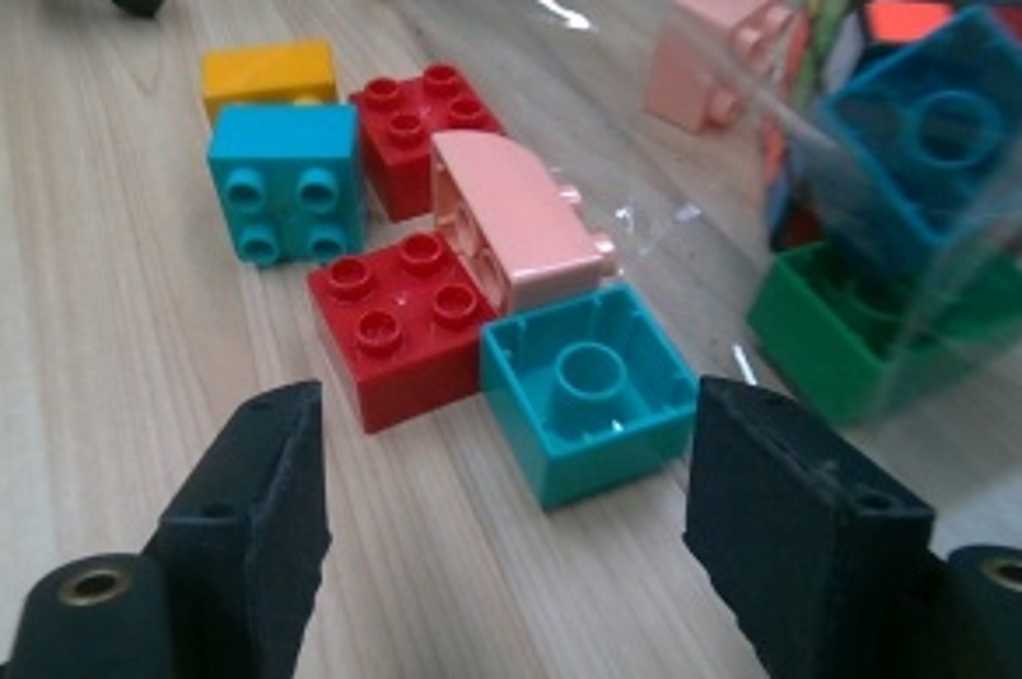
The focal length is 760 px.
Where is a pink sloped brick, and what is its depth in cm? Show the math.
Pixel: (512, 225)
Edge pixels: (456, 250), (555, 183)
Apparent span = sqrt((555 - 456)^2 + (250 - 183)^2) = 120 px
Physical span: about 2.4 cm
Distance = focal length * physical span / apparent span = 760 * 2.4 / 120 = 15.2 cm
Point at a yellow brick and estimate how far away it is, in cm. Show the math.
Pixel: (271, 78)
Edge pixels: (200, 85), (335, 66)
Apparent span = sqrt((335 - 200)^2 + (85 - 66)^2) = 136 px
Physical span: about 3.2 cm
Distance = focal length * physical span / apparent span = 760 * 3.2 / 136 = 17.9 cm
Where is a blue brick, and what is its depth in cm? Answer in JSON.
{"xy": [943, 127], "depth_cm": 12.7}
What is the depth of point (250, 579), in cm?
6.8
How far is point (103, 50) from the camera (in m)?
0.24
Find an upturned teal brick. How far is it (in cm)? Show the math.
Pixel: (582, 390)
Edge pixels: (550, 306), (636, 478)
Apparent span = sqrt((636 - 550)^2 + (478 - 306)^2) = 192 px
Physical span: about 3.7 cm
Distance = focal length * physical span / apparent span = 760 * 3.7 / 192 = 14.6 cm
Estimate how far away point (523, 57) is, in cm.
23.8
